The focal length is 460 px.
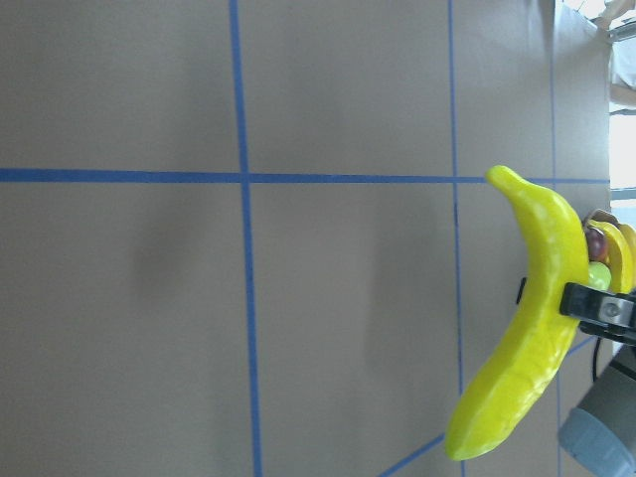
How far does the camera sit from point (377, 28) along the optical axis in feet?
1.968

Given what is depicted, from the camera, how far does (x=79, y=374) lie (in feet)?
1.186

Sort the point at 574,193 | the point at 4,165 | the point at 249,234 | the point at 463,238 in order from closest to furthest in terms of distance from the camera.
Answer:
the point at 4,165, the point at 249,234, the point at 463,238, the point at 574,193

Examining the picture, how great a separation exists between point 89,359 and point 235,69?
0.297m

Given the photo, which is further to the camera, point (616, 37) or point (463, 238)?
point (616, 37)

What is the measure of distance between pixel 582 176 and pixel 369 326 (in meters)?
0.821

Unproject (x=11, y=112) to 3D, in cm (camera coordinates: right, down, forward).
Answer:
(-22.1, -9.2, 33.1)

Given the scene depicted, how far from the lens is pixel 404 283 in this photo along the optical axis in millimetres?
643

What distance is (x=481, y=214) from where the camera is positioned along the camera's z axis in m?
0.785

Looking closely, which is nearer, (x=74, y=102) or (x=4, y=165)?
(x=4, y=165)

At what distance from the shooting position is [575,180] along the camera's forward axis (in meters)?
1.084

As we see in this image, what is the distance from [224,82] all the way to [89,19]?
0.125 meters

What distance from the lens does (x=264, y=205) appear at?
1.580 feet

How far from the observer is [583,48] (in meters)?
1.113

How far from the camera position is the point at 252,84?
47.1cm

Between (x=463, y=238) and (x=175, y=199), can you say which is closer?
(x=175, y=199)

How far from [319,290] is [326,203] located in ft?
0.336

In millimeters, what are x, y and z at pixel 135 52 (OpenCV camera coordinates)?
(-154, -160, 390)

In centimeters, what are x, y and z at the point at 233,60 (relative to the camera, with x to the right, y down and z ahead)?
(-8.4, -17.8, 45.5)

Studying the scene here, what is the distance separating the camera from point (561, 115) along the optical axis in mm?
1023

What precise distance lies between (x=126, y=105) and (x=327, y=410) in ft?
1.281

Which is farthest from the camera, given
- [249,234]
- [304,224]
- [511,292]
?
[511,292]

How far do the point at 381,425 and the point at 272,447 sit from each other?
0.180 metres
